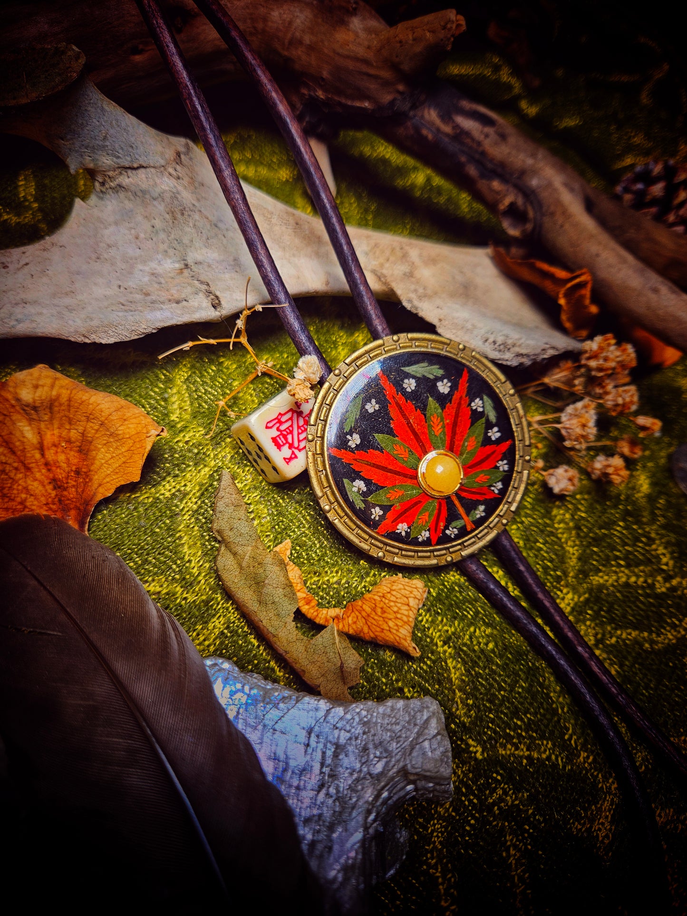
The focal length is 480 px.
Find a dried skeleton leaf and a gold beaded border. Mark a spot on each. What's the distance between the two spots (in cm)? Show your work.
Dried skeleton leaf: pixel (276, 599), depth ≈ 9.7 cm
Gold beaded border: pixel (336, 498), depth ≈ 10.1 cm
Gap in the image plane ≈ 2.3 cm
Depth gap = 10.1 − 9.7 = 0.4 cm
Total distance = √(gap in the image plane² + depth gap²) = √(2.3² + 0.4²) = 2.3 cm
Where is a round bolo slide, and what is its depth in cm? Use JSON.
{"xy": [418, 449], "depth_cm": 10.5}
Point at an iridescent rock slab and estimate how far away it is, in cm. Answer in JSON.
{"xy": [343, 771], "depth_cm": 9.2}
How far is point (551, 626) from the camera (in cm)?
11.1
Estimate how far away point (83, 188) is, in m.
0.095
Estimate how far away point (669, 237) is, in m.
0.118
